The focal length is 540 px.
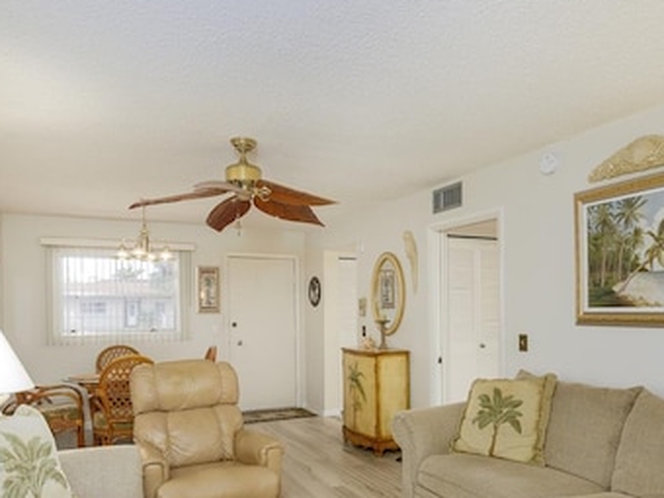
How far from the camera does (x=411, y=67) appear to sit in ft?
7.56

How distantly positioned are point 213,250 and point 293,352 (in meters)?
1.61

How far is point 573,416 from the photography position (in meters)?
2.73

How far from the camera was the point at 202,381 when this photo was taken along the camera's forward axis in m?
3.28

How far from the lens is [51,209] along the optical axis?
5516 millimetres

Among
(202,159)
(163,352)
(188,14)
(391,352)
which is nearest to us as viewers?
(188,14)

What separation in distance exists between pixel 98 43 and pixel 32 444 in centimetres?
154

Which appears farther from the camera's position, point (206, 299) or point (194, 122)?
point (206, 299)

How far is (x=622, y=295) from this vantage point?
9.44ft

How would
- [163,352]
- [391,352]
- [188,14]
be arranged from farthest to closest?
[163,352], [391,352], [188,14]

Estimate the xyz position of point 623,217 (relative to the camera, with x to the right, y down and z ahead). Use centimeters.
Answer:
(159, -16, 291)

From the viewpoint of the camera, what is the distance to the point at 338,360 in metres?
6.31

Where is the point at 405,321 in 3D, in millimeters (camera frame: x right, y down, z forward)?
(661, 660, 4755)

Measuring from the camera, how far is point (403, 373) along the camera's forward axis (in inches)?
182

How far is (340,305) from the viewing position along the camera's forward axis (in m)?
6.41

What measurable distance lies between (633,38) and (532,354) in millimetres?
2027

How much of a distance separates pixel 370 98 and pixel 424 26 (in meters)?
0.68

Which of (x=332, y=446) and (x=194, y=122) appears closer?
(x=194, y=122)

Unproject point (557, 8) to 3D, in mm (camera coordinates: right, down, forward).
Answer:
(756, -789, 1874)

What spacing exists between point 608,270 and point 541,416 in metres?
0.90

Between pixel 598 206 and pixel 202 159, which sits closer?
pixel 598 206

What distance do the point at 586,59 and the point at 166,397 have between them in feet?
9.04

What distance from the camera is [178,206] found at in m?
5.25
